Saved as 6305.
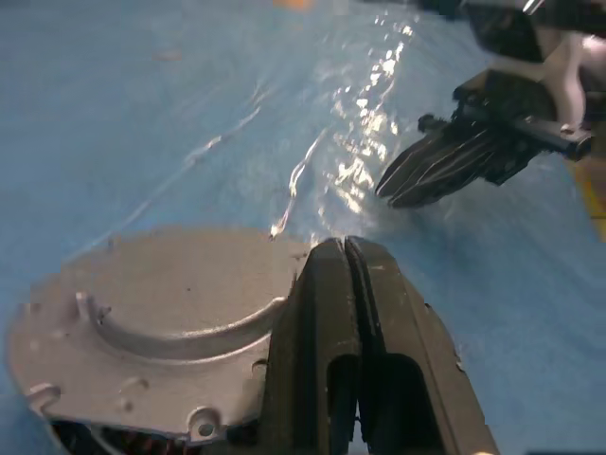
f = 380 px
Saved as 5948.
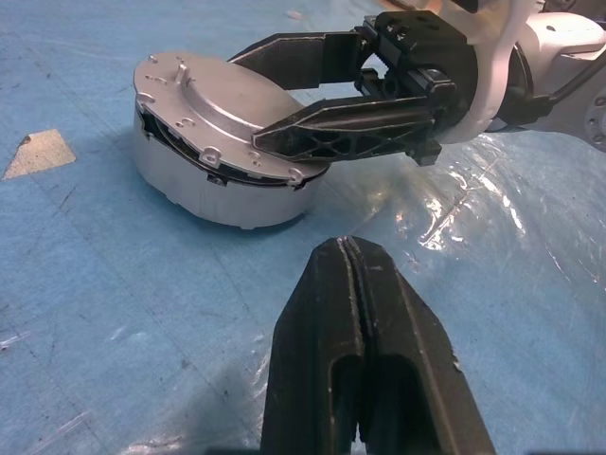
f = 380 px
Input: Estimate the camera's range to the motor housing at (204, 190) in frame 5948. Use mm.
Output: About 150mm.
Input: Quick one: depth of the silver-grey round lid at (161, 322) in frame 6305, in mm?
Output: About 91mm.
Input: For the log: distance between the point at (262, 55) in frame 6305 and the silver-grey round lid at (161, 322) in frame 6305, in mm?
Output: About 338mm.
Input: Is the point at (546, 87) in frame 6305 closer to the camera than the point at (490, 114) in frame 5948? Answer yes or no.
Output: No.
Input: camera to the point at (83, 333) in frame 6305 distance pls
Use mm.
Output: About 95mm.
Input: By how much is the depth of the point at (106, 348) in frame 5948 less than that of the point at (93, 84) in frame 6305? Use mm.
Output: 157mm.
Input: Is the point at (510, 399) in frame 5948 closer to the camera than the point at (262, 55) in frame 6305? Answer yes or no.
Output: Yes.
